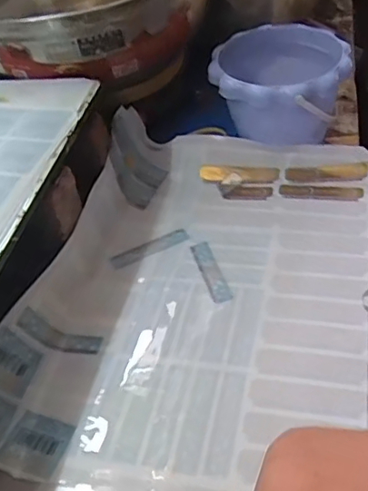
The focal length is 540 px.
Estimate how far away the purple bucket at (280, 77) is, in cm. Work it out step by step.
Edge pixels: (207, 70), (353, 70)
Actual size ≈ 17.9 cm
Size in pixels = 353 − 207 = 146 px
Distance = focal length × actual size ÷ size in pixels = 540 × 17.9 ÷ 146 = 66.2 cm
